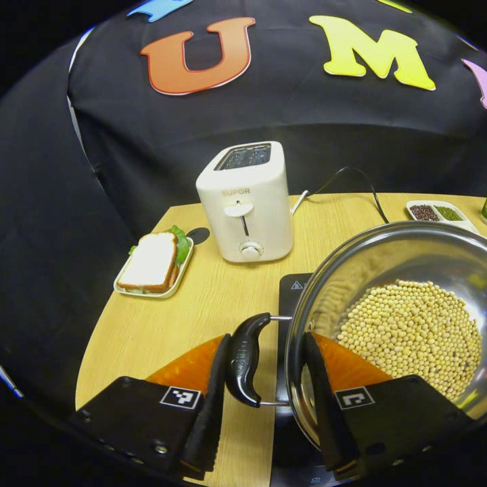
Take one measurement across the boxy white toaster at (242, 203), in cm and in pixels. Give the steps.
Real size ≈ 10.9 cm
Edges: (204, 208), (287, 198)
Apparent size = √((287 - 204)² + (208 - 198)²) = 84 px
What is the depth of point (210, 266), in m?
0.333
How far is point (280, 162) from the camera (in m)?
0.259
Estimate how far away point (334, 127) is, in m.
0.432
